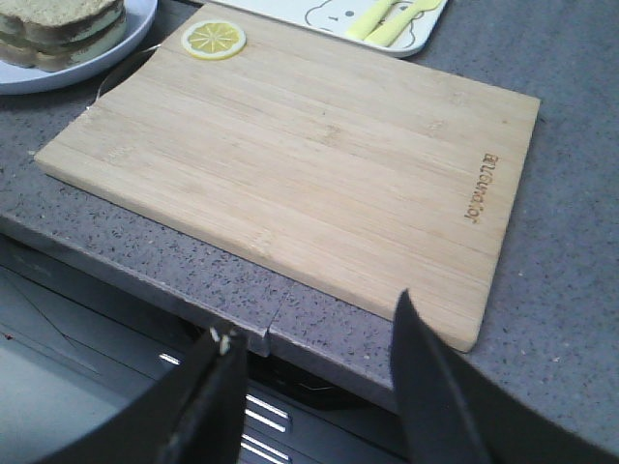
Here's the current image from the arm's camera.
| Euclidean the cutting board at (355, 169)–the bread at (45, 34) | 27.9 cm |
| the cutting board at (355, 169) breadth | 31.7 cm |
